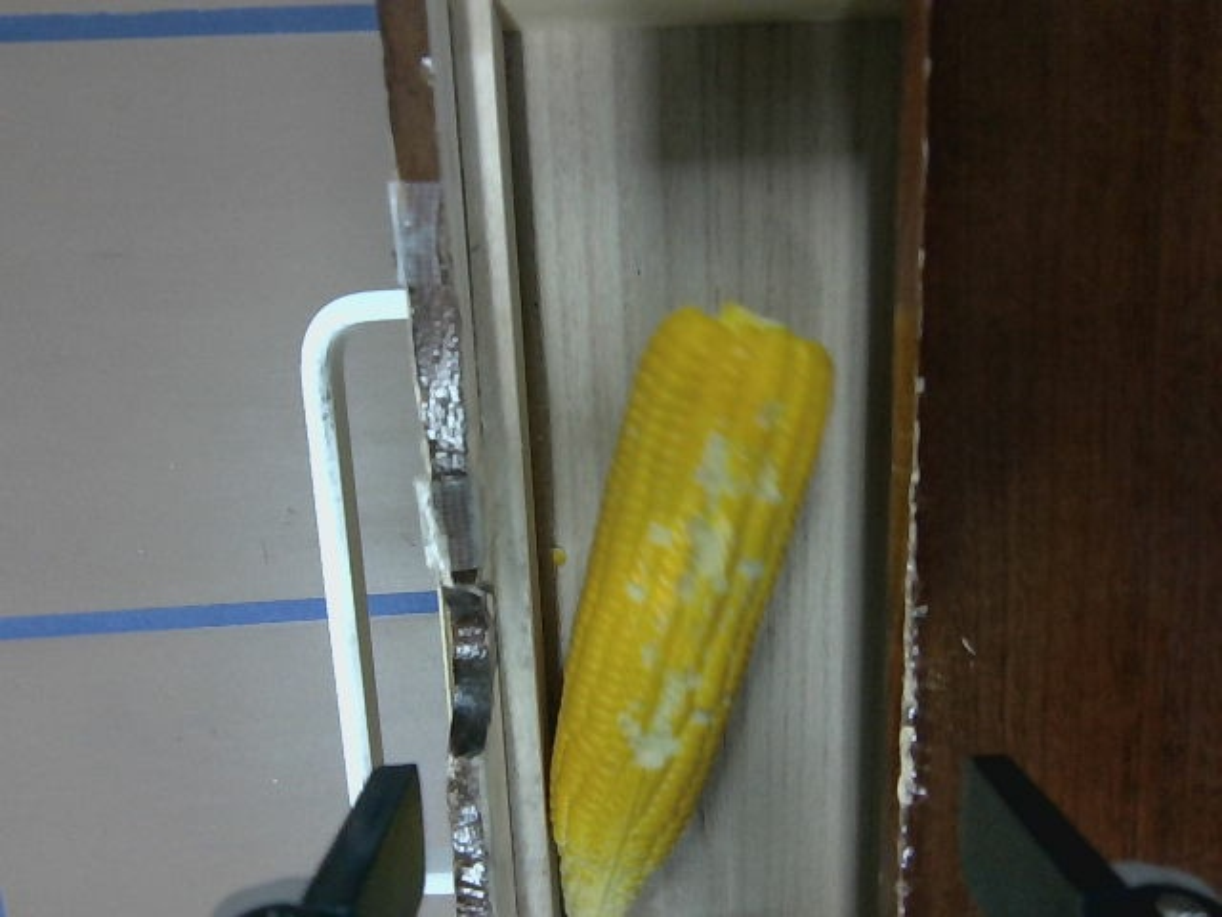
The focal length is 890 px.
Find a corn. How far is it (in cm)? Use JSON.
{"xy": [728, 409], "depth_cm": 20.7}
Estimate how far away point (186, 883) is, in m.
0.41
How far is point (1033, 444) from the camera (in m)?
0.18
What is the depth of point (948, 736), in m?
0.19
